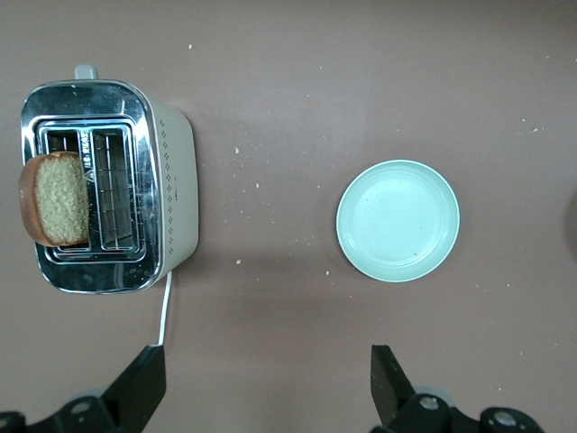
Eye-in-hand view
Q: Splitting the photo into two halves along a vertical line through the gripper, is the toaster found in the left or right part?
(a) left (b) right
A: a
Q: Compared with the left side of the image, does the right side show less or more of the toaster?
(a) less (b) more
A: a
